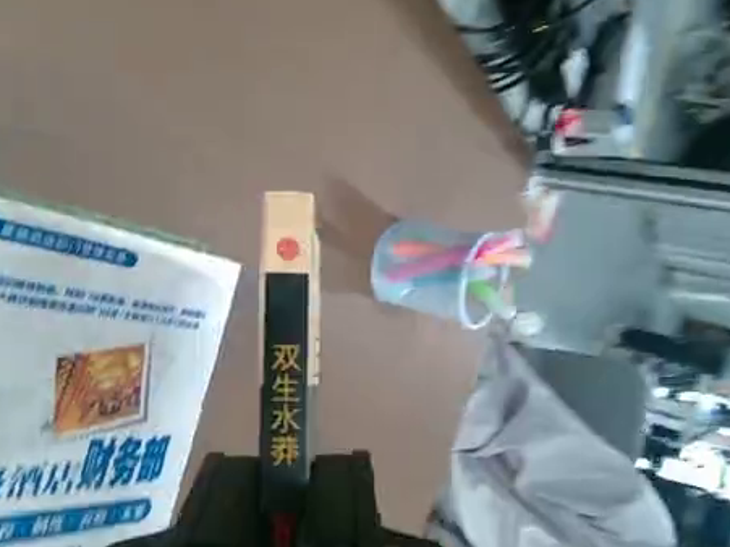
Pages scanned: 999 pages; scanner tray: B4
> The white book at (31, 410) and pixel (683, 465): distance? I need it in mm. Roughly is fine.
6067
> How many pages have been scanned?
999 pages have been scanned.
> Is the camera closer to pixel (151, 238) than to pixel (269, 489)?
no
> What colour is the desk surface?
The desk surface is brown.
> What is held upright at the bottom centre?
A thin book with a black spine
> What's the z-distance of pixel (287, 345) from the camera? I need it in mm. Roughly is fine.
131
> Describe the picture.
A black gripper holds a thin book over a brown desk, with a white and blue printed cover on the left, a clear cup of colourful pens, and a grey cloth by a chair on the right.
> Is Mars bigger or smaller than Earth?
Mars is smaller than Earth.
